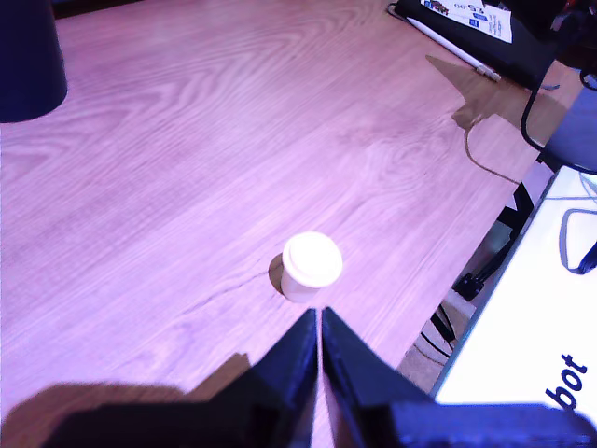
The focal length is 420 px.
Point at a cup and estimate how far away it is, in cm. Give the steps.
Location: (312, 257)
Edges: (310, 299), (314, 231)
Size in pixels = sqrt((314 - 310)^2 + (299 - 231)^2) = 68 px
Real size: about 4.3 cm
Distance from the camera = focal length * real size / size in pixels = 420 * 4.3 / 68 = 26.6 cm
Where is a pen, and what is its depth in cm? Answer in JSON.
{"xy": [481, 69], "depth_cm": 52.7}
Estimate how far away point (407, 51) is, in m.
0.516
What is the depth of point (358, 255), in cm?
31.5
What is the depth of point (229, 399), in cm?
7.7
